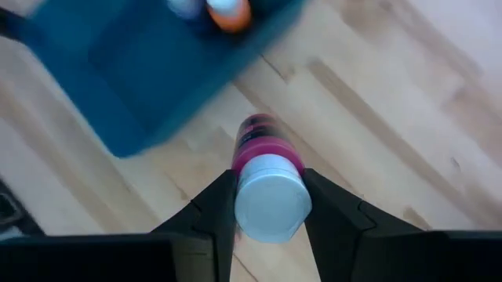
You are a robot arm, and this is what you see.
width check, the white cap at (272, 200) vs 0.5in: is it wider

yep

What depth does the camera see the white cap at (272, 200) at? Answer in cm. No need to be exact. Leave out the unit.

9

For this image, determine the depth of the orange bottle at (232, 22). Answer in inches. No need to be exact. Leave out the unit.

9

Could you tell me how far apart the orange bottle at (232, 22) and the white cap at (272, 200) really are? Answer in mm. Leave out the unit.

181

